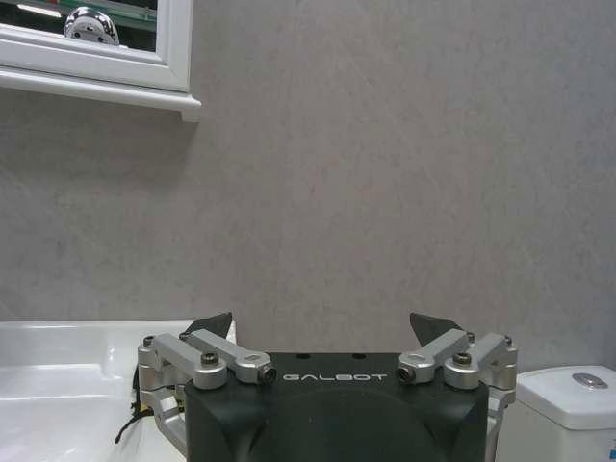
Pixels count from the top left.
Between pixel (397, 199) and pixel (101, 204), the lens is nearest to pixel (101, 204).
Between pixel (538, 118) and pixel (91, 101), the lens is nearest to pixel (91, 101).
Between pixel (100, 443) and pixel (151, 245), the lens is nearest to pixel (100, 443).
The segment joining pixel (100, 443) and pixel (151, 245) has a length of 31.4 cm.
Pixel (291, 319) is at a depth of 76.4 cm.
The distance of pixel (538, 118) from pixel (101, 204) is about 96.0 cm.
